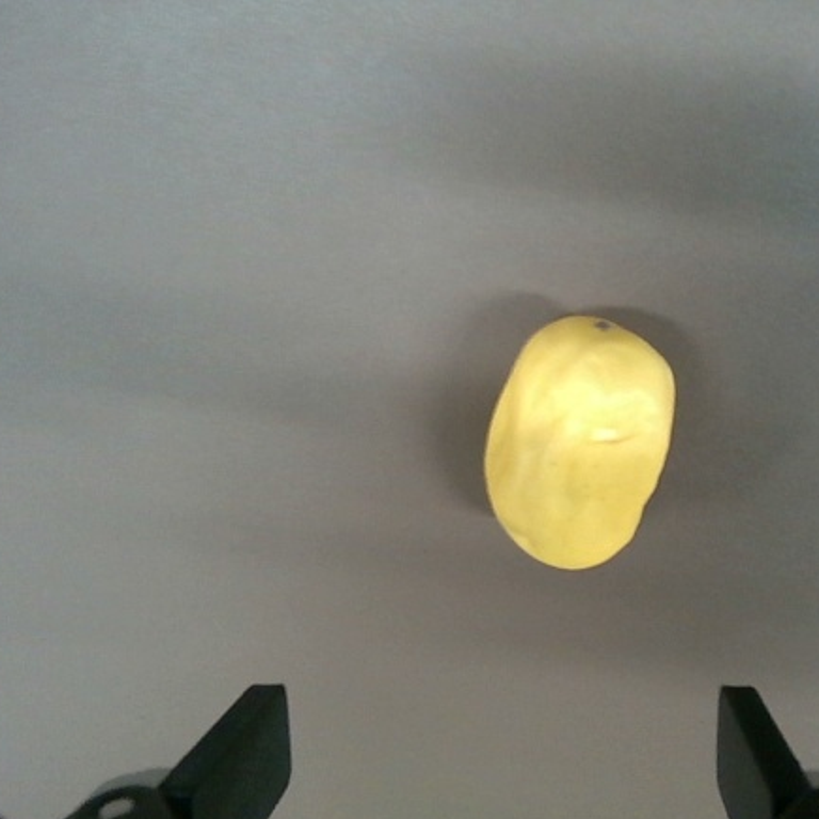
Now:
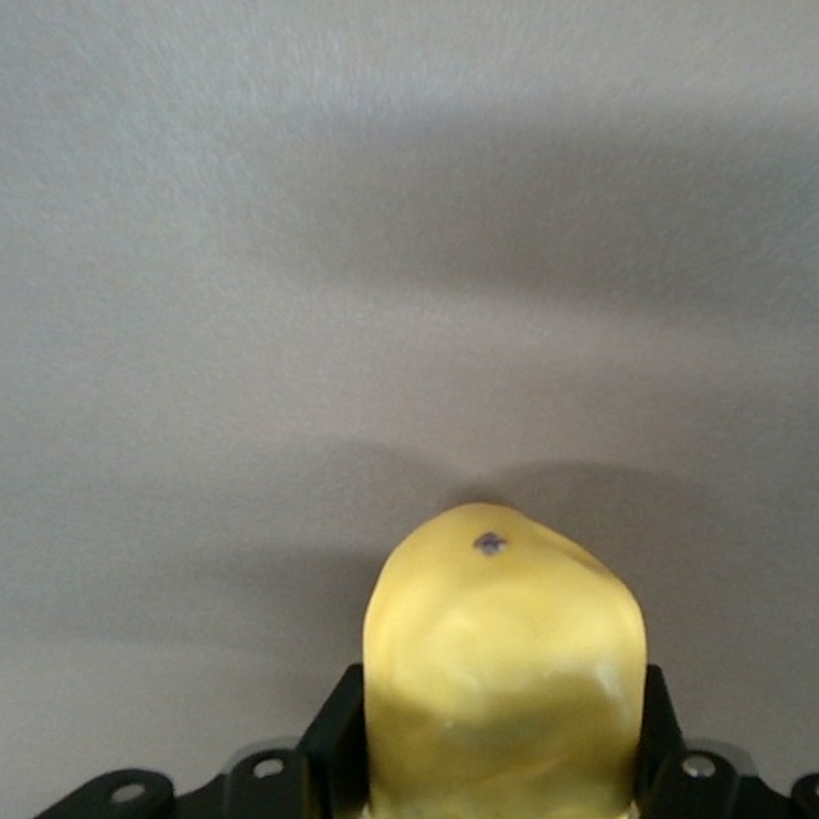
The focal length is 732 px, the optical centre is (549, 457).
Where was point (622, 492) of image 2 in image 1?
[665, 316]
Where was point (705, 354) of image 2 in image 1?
[725, 223]
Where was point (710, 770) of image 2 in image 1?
on the gripper
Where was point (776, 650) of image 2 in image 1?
[761, 434]
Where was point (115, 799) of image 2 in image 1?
on the gripper
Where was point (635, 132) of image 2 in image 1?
[689, 70]
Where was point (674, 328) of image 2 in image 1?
[706, 204]
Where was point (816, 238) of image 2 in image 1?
[802, 145]
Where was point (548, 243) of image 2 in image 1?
[628, 143]
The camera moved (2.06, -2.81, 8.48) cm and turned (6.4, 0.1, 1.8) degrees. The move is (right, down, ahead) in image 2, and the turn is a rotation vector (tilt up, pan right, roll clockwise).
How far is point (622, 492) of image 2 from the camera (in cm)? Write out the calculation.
Same point in image 1: (665, 316)
Lens distortion: small
Corrected for the turn = (665, 316) rotated by (-6.4, -0.1, -1.8) degrees = (659, 396)
Disparity in y = 396 - 492 = -96 px
Pixels from centre = 396 - 457 = -61 px
Depth = (focal length * move down - pixels from centre * move ahead) / disparity = (732 * (-2.81) - (-61) * 8.48) / (-96) = (-2056.92 - (-517.28)) / (-96) = -1539.64 / (-96) = 16.0 cm
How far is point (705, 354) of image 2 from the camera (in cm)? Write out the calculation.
Same point in image 1: (725, 223)
Lens distortion: small
Corrected for the turn = (725, 223) rotated by (-6.4, -0.1, -1.8) degrees = (713, 305)
Disparity in y = 305 - 354 = -49 px
Pixels from centre = 305 - 457 = -152 px
Depth = (focal length * move down - pixels from centre * move ahead) / disparity = (732 * (-2.81) - (-152) * 8.48) / (-49) = (-2056.92 - (-1288.96)) / (-49) = -767.96 / (-49) = 15.7 cm
